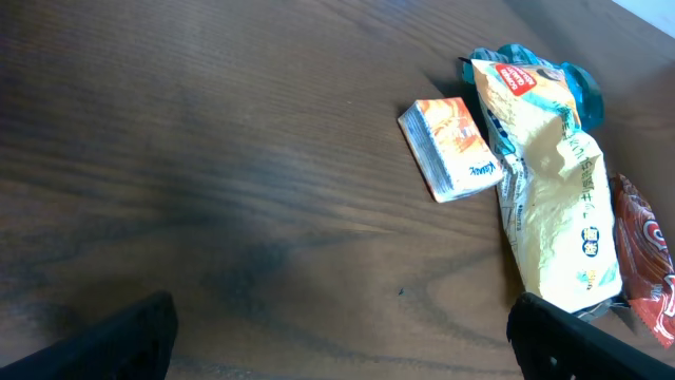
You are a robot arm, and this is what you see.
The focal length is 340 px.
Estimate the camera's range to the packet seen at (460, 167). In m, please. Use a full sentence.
The packet seen at (460, 167) is at a depth of 0.234 m.
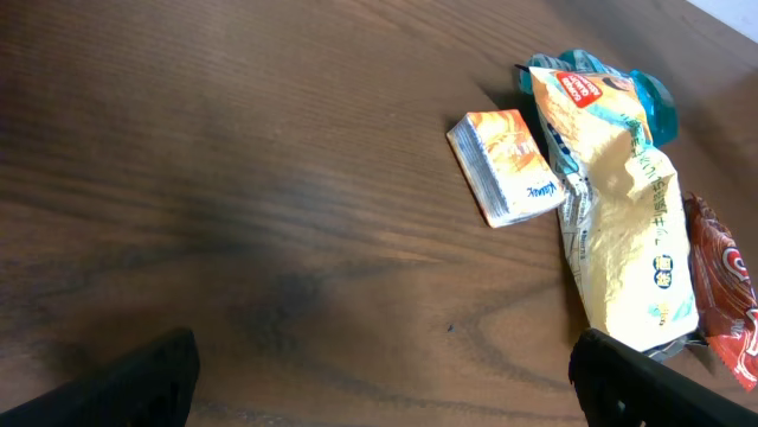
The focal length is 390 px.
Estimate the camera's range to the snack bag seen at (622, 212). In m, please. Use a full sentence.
The snack bag seen at (622, 212) is at a depth of 0.242 m.
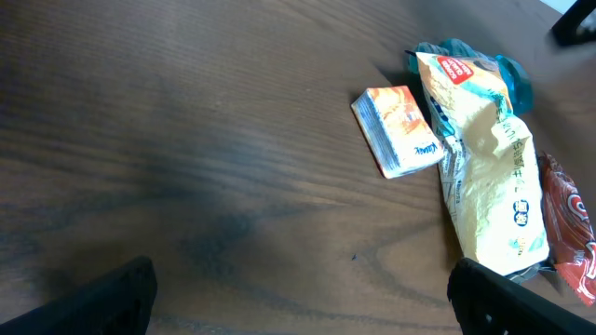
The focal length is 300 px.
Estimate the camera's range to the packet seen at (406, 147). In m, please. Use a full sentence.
The packet seen at (406, 147) is at a depth of 0.235 m.
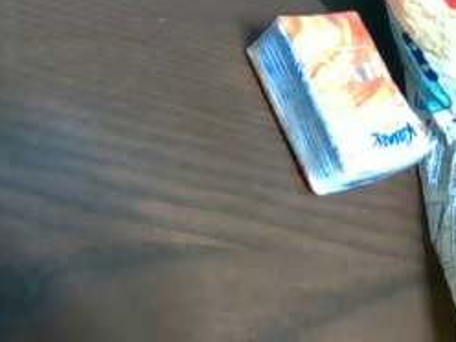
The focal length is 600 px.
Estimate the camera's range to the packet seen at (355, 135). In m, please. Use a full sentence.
The packet seen at (355, 135) is at a depth of 0.234 m.
